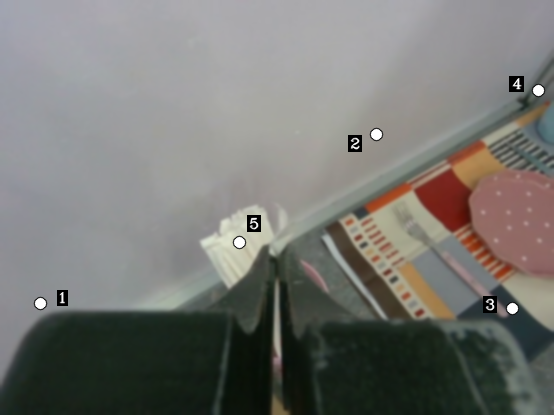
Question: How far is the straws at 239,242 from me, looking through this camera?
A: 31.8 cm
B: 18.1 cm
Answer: A

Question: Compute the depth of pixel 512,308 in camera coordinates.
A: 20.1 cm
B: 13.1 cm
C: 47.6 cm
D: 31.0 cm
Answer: C

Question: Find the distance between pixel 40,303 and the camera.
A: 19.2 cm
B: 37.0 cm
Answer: B

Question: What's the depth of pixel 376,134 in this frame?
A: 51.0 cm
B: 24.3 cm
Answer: A

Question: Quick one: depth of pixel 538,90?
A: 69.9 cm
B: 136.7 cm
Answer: A

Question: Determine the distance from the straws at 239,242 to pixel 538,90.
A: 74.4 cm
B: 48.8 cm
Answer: A

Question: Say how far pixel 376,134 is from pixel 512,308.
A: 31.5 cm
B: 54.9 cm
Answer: A

